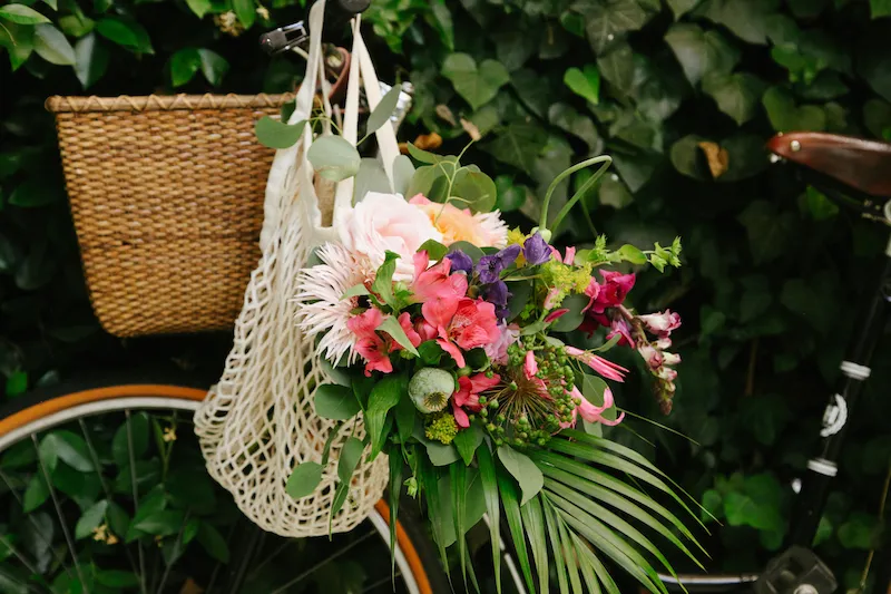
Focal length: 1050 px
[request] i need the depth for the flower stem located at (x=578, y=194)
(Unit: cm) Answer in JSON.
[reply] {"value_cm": 86.6}
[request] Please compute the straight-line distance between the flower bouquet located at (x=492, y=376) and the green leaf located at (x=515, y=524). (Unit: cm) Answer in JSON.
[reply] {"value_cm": 11.7}
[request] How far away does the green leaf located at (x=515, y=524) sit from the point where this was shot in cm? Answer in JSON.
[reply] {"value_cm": 81.6}
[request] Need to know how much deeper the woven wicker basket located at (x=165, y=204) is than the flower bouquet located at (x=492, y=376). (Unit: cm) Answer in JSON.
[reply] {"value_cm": 22.9}
